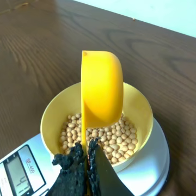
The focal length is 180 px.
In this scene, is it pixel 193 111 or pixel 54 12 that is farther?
pixel 54 12

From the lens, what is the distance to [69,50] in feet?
1.478

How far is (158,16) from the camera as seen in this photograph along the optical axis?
467mm

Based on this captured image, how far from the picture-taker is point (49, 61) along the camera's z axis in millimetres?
427

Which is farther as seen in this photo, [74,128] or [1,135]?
[1,135]

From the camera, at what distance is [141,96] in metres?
0.201

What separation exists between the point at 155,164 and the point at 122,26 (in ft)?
1.358

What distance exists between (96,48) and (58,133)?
0.950 ft

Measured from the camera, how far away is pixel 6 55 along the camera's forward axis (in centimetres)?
47.9

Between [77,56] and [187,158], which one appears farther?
[77,56]

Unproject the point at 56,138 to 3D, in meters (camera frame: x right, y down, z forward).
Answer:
(-0.050, 0.049, 0.209)

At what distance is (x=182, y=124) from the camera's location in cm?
26.9

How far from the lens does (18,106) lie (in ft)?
1.086

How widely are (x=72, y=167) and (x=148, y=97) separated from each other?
10.17 inches

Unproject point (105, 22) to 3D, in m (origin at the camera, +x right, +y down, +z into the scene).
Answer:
(0.023, -0.229, 0.538)

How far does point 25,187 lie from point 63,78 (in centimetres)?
22.8

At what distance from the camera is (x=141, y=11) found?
499 millimetres

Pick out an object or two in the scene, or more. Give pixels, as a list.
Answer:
- scoop [102, 86]
